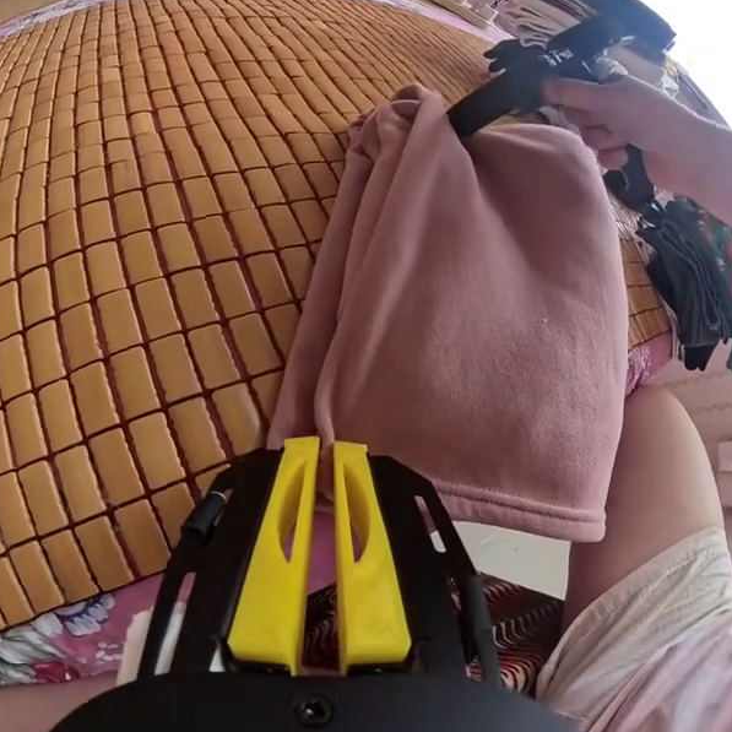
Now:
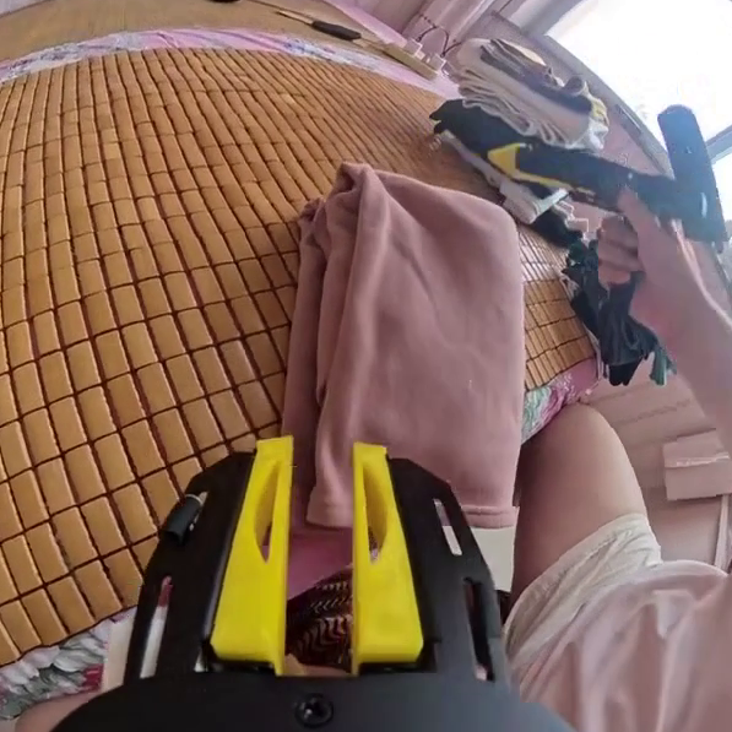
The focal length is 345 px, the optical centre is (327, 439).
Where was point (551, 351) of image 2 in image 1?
[628, 318]
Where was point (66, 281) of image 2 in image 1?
[34, 202]
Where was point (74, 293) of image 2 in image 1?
[41, 213]
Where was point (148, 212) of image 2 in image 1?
[141, 126]
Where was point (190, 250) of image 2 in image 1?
[186, 159]
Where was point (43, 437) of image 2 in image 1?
out of view
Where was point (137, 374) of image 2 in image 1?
[97, 302]
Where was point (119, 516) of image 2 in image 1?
[58, 487]
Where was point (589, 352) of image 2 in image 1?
[665, 326]
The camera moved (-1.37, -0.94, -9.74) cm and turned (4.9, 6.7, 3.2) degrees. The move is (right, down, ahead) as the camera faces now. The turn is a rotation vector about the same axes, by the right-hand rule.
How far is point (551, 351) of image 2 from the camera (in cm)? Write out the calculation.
Same point in image 1: (628, 318)
Lens distortion: too large to triangulate
Depth: about 54.8 cm
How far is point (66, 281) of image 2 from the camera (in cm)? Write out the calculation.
Same point in image 1: (34, 202)
Lens distortion: too large to triangulate
Depth: about 26.3 cm
